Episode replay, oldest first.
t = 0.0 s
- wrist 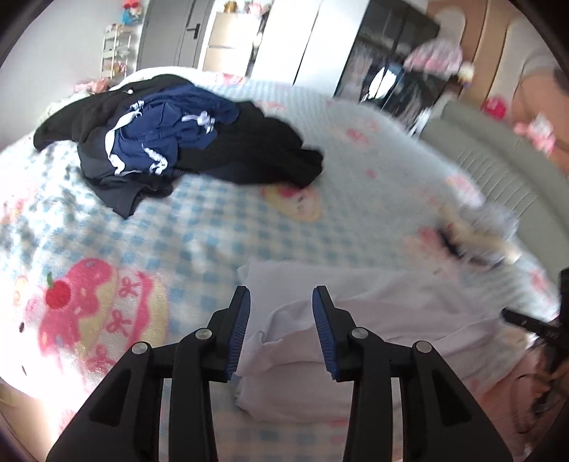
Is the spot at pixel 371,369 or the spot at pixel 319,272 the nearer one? the spot at pixel 371,369
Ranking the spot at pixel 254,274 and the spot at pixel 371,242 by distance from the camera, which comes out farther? the spot at pixel 371,242
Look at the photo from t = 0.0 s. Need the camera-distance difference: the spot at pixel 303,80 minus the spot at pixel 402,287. approximately 137.0 centimeters
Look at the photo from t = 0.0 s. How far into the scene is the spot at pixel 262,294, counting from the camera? approximately 19.7 centimeters
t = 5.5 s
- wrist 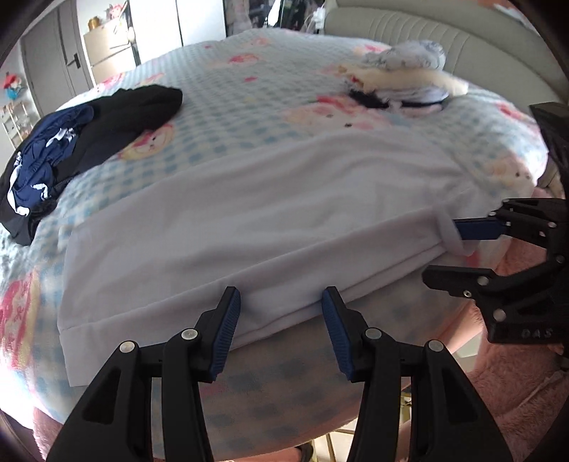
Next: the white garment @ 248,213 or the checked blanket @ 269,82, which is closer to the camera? the white garment
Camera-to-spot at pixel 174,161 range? approximately 22.7 centimeters
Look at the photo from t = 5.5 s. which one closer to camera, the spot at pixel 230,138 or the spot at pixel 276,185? the spot at pixel 276,185
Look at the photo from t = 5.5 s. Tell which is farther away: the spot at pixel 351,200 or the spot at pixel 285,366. the spot at pixel 351,200
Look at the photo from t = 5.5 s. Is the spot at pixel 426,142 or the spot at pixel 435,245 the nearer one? the spot at pixel 435,245
